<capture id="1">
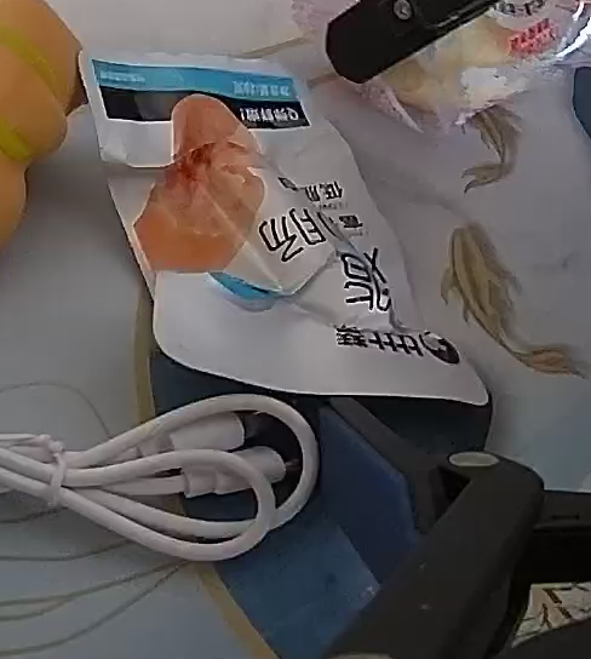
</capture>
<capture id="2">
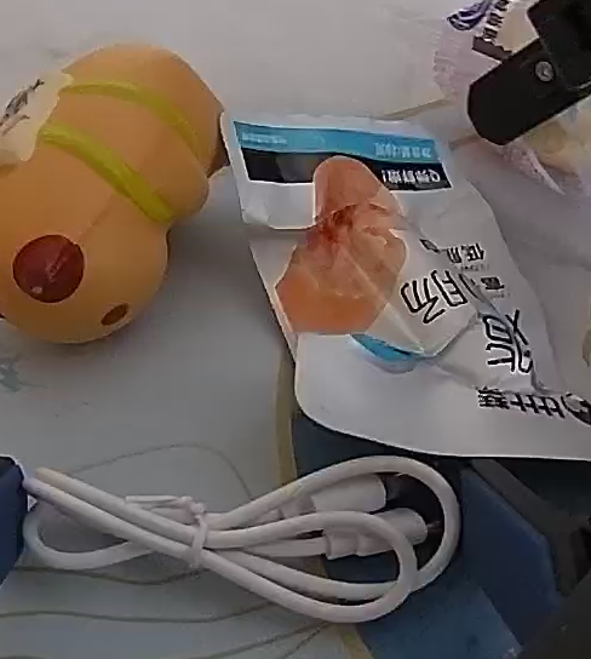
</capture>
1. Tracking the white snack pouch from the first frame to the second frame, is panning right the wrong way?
no
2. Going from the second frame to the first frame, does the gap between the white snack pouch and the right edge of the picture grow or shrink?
grow
